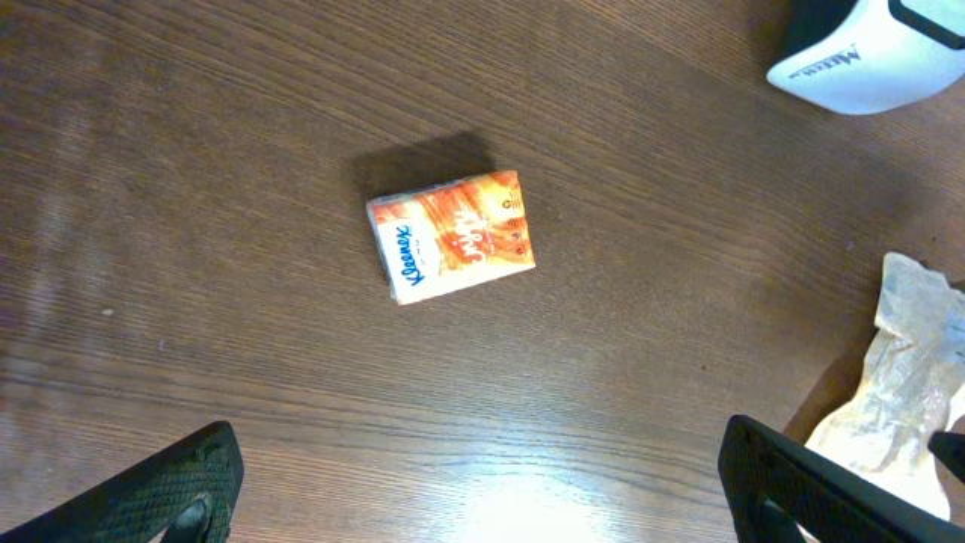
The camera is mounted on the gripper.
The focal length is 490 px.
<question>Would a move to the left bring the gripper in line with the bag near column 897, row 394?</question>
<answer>no</answer>
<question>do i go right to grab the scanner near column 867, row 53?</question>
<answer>yes</answer>
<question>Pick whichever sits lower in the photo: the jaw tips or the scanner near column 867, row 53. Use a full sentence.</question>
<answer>The jaw tips are lower in the photo.</answer>
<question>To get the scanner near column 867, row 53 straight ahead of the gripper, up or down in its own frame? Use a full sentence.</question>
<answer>For pointing at the scanner near column 867, row 53, the required vertical shift in the tool frame is up.</answer>
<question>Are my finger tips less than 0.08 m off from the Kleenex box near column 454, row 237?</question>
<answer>no</answer>
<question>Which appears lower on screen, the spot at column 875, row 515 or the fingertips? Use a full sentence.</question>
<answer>In the camera image, the spot at column 875, row 515 appears lower than the fingertips.</answer>
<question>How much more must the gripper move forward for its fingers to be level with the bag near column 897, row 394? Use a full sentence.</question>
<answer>The along-axis distance from the fingertips to the bag near column 897, row 394 works out to 232 mm.</answer>
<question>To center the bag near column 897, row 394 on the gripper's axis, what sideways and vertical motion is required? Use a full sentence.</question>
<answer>The in-plane displacement from the gripper axis to the bag near column 897, row 394 amounts to 329 mm to the right and 184 mm down.</answer>
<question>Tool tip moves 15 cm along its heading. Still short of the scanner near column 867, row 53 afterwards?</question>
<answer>yes</answer>
